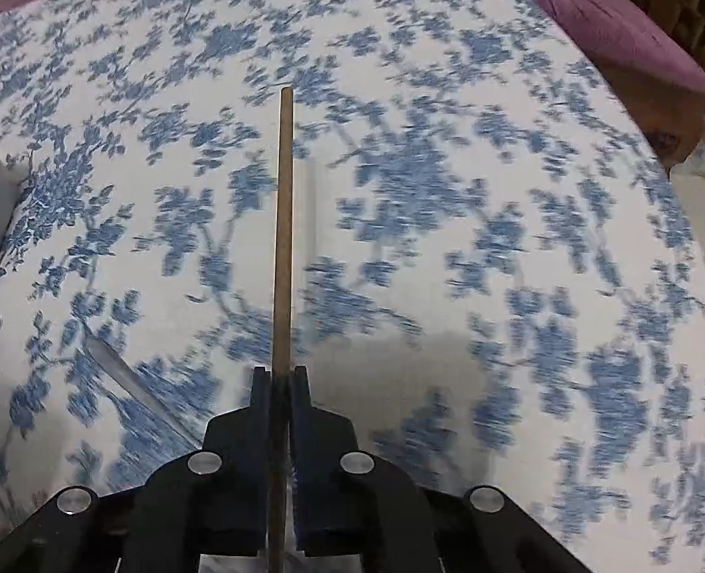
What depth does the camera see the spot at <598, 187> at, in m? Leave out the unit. 0.257
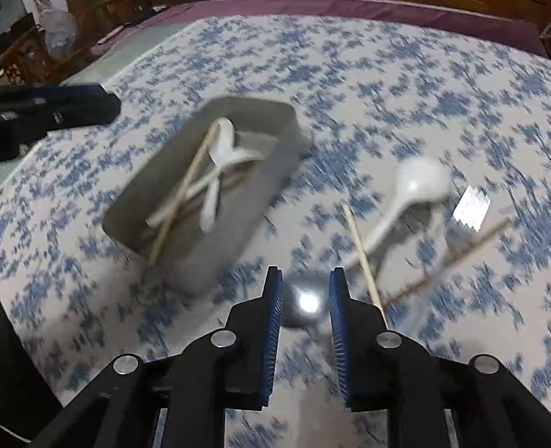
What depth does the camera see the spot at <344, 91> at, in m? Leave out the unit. 0.407
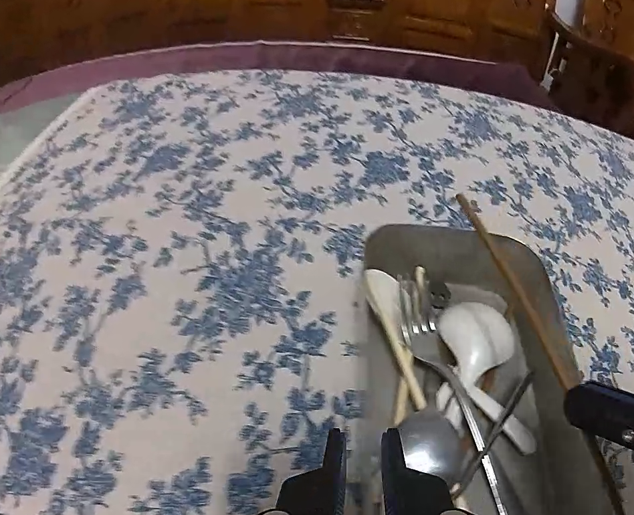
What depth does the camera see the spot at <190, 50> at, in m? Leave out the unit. 1.053
